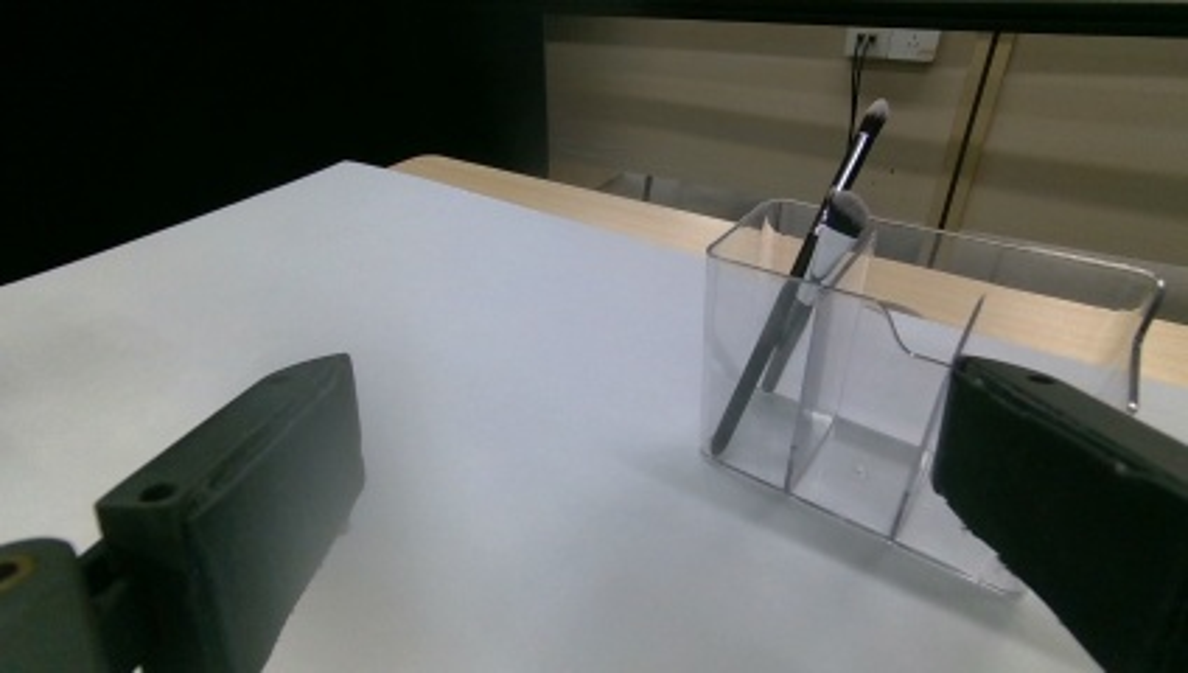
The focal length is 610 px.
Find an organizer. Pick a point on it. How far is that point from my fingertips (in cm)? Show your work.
Where the fingertips would meet: pixel (641, 370), depth ≈ 11.2 cm
Organizer: pixel (934, 295), depth ≈ 23.1 cm
Forward = object depth - fingertip depth = 23.1 - 11.2 = 11.9 cm
Right of the fingertips ≈ 12.1 cm
Down from the fingertips ≈ -2.1 cm
Straight-line distance = √(forward² + right² + down²) = √(11.9² + 12.1² + (-2.1)²) = 17.1 cm
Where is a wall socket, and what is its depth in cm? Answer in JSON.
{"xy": [909, 46], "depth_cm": 119.6}
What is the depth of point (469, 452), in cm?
28.2
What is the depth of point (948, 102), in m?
1.23
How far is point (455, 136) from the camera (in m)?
1.22
